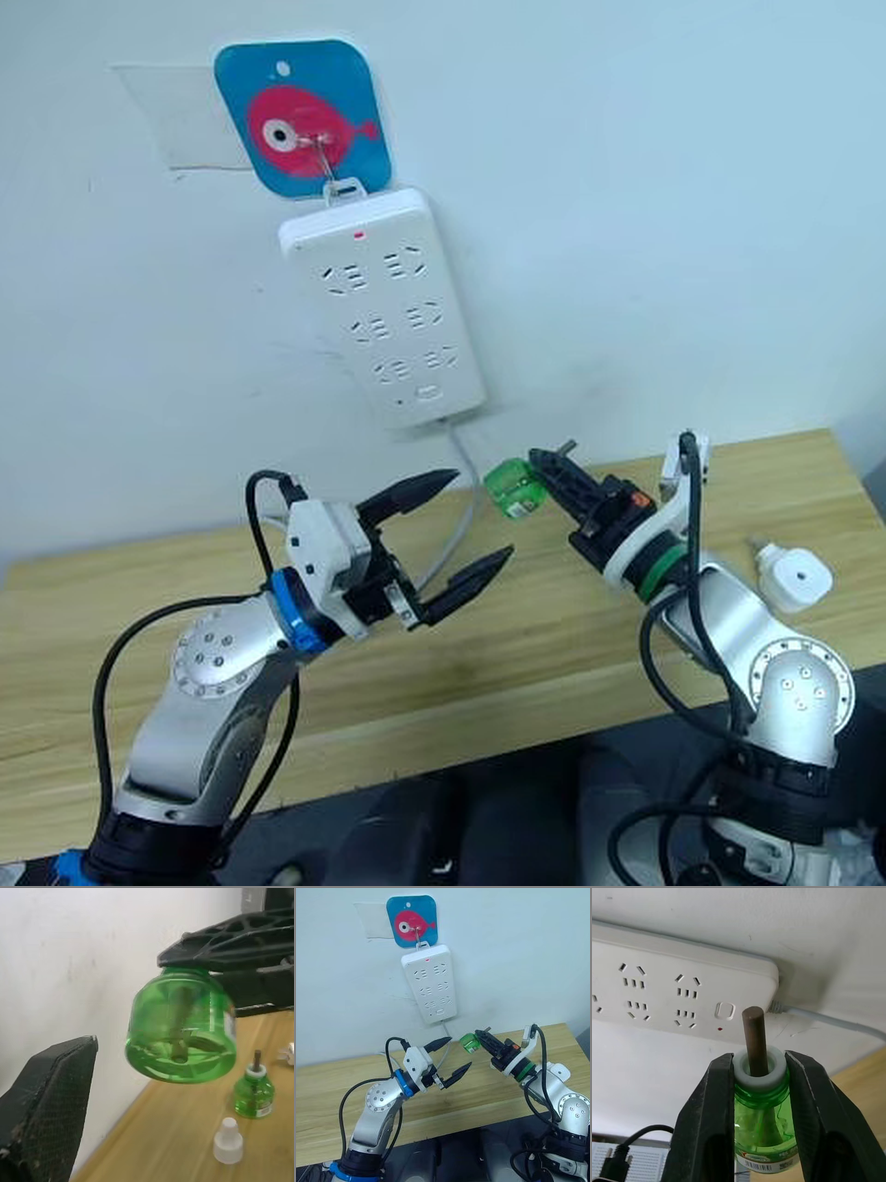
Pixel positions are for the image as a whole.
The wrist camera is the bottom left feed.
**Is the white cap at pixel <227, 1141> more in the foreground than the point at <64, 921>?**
No.

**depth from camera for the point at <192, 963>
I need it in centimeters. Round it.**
13cm.

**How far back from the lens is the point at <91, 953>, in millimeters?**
272mm.

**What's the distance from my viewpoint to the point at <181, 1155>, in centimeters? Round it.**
30cm.

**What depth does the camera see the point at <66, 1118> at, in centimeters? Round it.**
8cm.

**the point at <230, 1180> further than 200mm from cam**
Yes.

